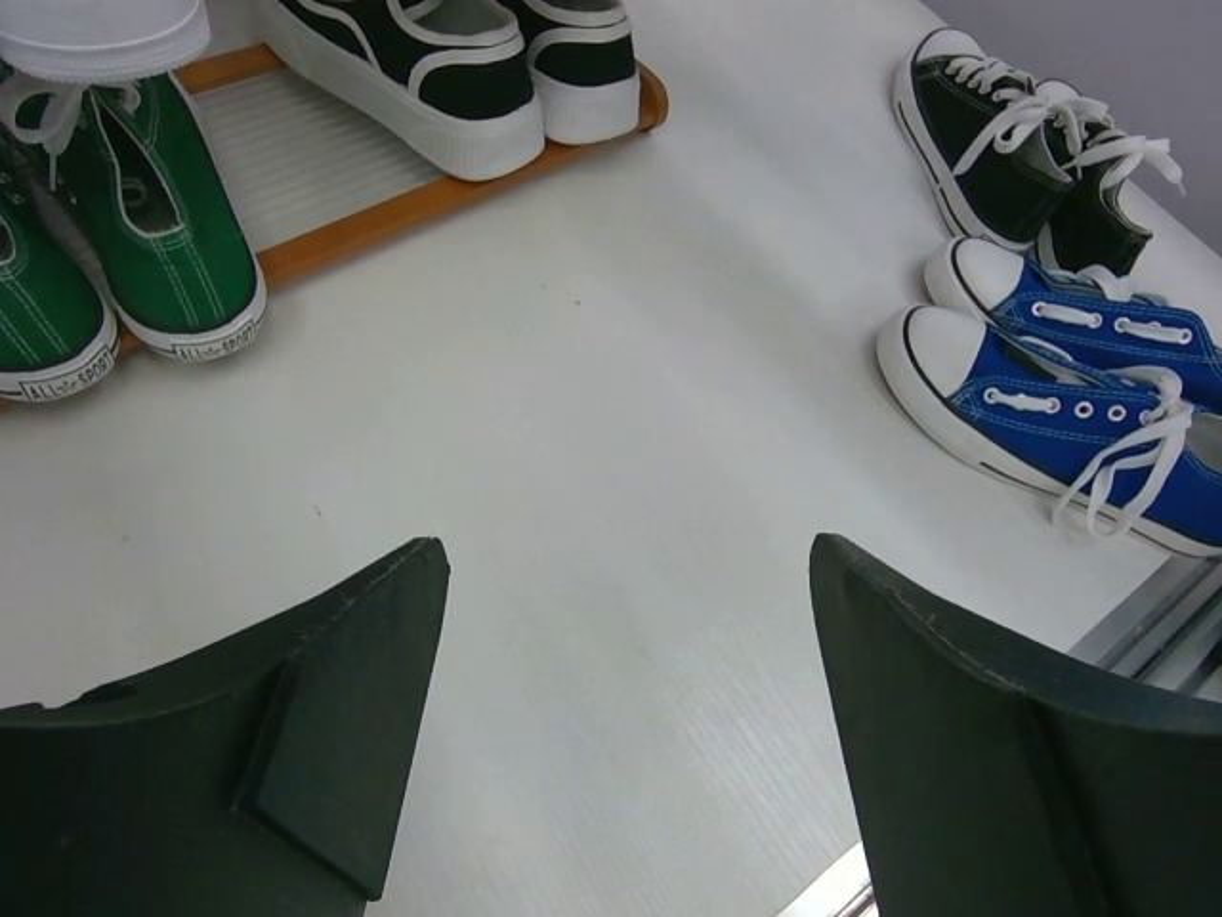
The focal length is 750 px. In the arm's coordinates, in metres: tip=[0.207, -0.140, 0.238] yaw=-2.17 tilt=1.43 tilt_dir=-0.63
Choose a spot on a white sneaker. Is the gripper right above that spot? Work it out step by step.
White sneaker: pixel (58, 39)
Spot straight below the gripper: (537, 761)
Offset right in the picture ≈ -0.192 m
Offset up in the picture ≈ 0.192 m
Picture right, in the arm's axes = (cos(yaw), sin(yaw)) = (cos(-2.17), sin(-2.17)) = (-0.564, -0.826)
Picture up, in the arm's axes = (-sin(yaw), cos(yaw)) = (0.826, -0.564)
Move = offset right × picture right + offset up × picture up = -0.192 × (-0.564, -0.826) + 0.192 × (0.826, -0.564) = (0.267, 0.050) m
Goal = tip + move = (0.207, -0.140) + (0.267, 0.050) = (0.474, -0.090) m
Length of the move = √(0.267² + 0.050²) = 0.272 m
Lined up (within 0.02 m)? 0.272 ≥ 0.02, so no
